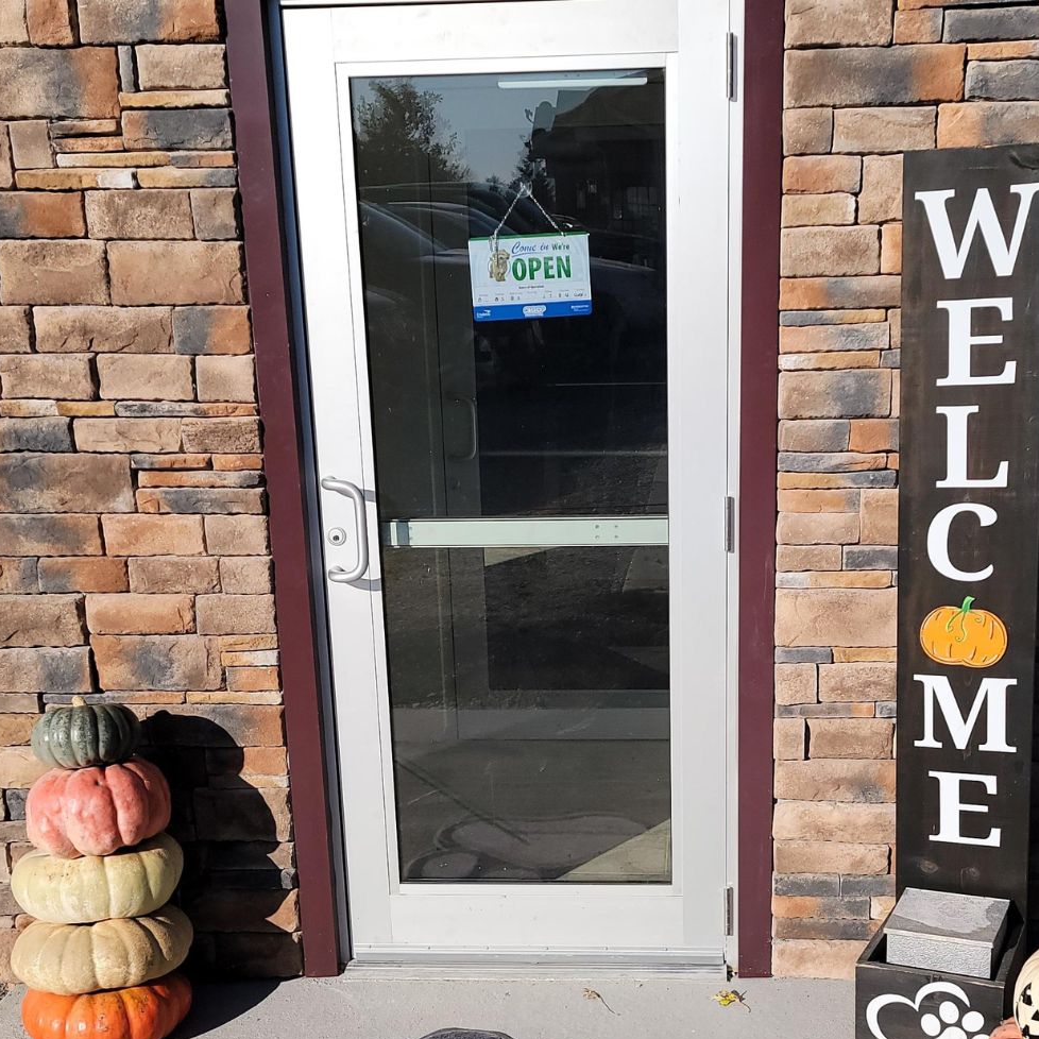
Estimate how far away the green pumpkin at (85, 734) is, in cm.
321.3
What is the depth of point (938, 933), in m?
3.039
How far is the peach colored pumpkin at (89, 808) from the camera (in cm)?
316.4
